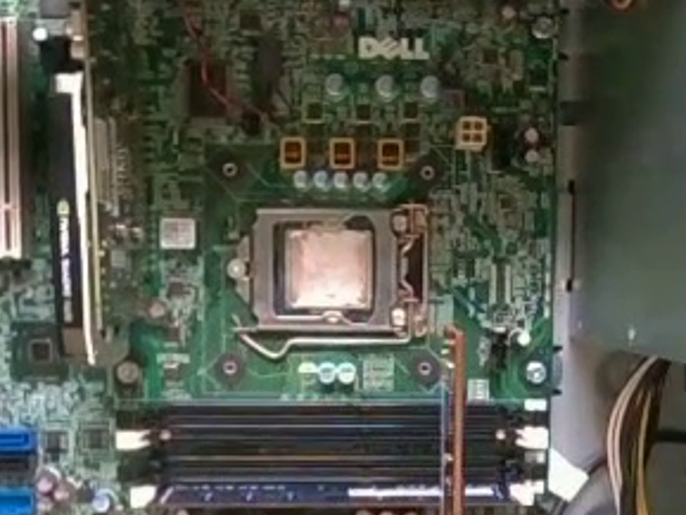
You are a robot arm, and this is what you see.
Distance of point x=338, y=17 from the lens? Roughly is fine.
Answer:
36cm
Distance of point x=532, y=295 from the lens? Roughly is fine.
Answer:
36cm
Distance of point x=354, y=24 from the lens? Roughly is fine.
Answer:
37cm
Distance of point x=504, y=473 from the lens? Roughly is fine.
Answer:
35cm
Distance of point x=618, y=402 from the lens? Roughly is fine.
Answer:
36cm
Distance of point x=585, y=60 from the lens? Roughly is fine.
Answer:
36cm
